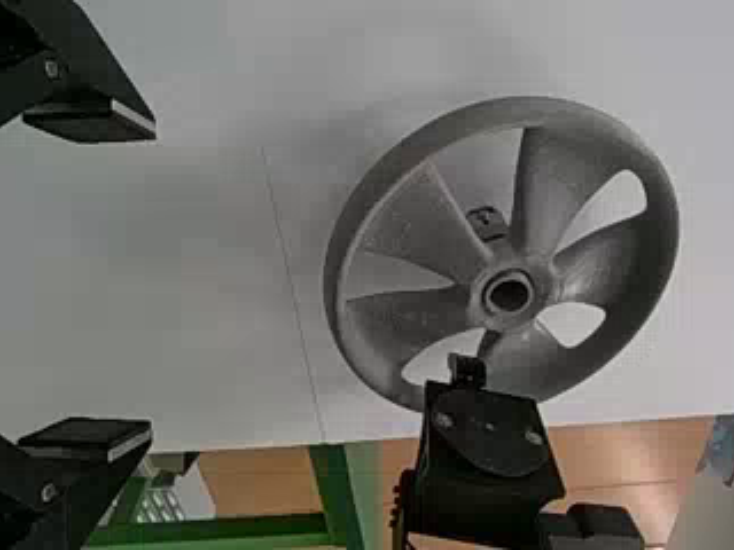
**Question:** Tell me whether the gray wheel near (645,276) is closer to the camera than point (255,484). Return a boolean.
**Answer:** true

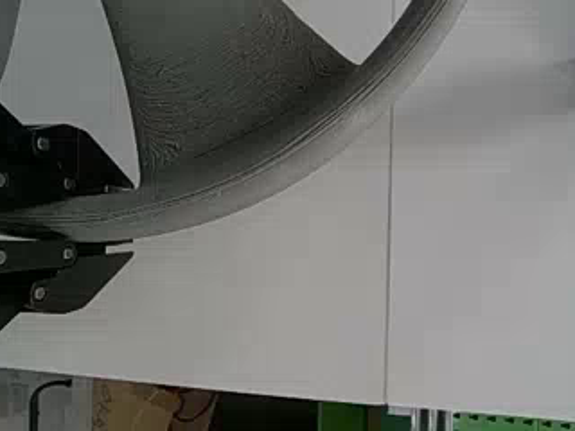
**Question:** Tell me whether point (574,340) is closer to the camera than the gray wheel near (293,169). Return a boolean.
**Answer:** false

